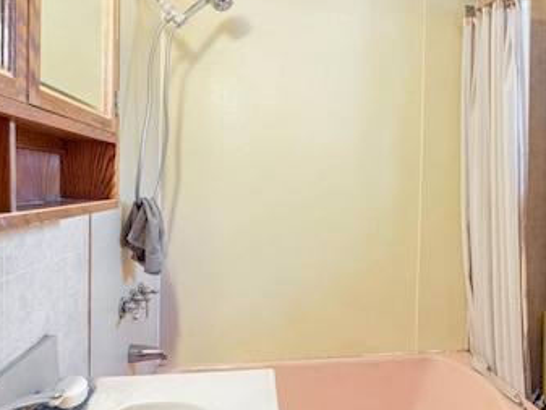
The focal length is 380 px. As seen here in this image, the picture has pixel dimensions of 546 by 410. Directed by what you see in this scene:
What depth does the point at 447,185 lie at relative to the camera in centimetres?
187

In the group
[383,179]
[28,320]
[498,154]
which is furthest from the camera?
[383,179]

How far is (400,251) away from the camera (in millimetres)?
1891

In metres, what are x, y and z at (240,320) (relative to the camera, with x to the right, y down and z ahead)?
(-0.13, 0.55, 1.89)

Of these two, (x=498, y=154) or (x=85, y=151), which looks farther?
(x=498, y=154)

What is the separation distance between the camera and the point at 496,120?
1.58 metres

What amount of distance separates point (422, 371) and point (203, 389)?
4.36 feet

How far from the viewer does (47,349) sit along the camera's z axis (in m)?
0.94

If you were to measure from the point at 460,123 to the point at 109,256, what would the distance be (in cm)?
169

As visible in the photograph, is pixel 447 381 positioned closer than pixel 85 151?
No

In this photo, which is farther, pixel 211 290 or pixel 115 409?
pixel 211 290

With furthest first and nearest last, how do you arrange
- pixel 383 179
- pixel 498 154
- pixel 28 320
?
pixel 383 179 > pixel 498 154 > pixel 28 320

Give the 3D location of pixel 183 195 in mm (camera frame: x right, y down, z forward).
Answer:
(-391, -51, 1851)

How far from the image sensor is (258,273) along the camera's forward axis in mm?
1888

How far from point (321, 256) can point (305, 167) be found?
0.45 meters

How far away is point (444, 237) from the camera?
1887 millimetres

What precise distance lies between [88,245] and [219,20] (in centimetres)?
118

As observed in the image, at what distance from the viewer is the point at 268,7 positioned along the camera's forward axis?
5.88 feet

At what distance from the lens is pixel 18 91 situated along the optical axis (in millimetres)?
566

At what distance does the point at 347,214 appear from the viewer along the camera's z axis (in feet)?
6.16

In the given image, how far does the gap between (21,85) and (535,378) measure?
8.02 ft

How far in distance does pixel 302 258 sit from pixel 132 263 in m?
0.76

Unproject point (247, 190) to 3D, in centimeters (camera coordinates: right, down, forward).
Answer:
(-10, -7, 186)
